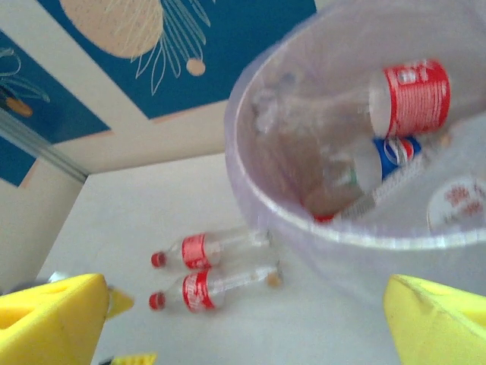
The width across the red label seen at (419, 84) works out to 4.4 cm.
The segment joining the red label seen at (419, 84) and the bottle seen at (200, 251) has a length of 39.9 cm.
